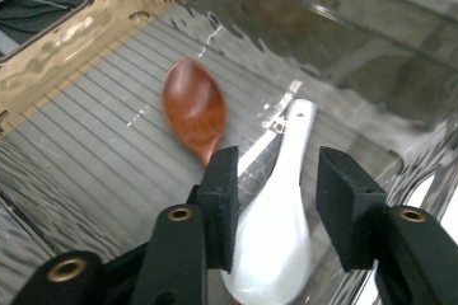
Input: If the wooden spoon at column 191, row 98 were pushed toward the left edge of the photo, would it get horizontally farther from the white ceramic spoon at column 266, row 278?
Output: yes
Input: If a cloth were dragged sideways across the view toward the right, which would be the final one it met, the wooden spoon at column 191, row 98 or the white ceramic spoon at column 266, row 278?
Output: the white ceramic spoon
Input: With equal real widths, which would appear wider in the image: the white ceramic spoon at column 266, row 278 or the wooden spoon at column 191, row 98?
Output: the white ceramic spoon
